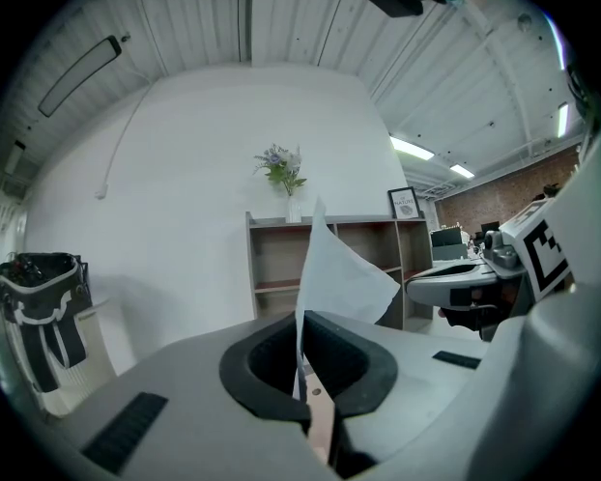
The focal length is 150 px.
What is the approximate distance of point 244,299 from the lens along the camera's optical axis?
0.582 m

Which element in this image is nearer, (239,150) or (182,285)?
(182,285)

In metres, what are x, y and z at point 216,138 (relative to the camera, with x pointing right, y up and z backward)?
(-0.456, 0.557, -0.639)

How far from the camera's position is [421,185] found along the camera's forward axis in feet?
12.073

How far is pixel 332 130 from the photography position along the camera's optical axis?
30.84 inches

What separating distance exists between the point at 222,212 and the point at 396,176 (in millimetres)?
1079

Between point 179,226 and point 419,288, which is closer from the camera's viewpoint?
point 419,288

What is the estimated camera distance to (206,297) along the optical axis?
0.551 meters

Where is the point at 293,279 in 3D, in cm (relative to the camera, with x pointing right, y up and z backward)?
(-3.1, -17.0, -61.9)

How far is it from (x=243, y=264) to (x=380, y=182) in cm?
89.4

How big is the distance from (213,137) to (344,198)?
795 millimetres

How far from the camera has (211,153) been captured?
62.5cm

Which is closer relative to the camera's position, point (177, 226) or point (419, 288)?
point (419, 288)

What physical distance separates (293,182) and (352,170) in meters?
0.410

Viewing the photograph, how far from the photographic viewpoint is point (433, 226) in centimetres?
423.6

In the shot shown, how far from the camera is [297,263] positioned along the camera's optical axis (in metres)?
0.641

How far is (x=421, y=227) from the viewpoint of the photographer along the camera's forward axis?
694 mm

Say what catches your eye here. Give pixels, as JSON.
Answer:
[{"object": "black-and-white bag", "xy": [36, 305]}, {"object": "white sheet", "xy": [341, 274]}, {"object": "tan strip", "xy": [319, 424]}]
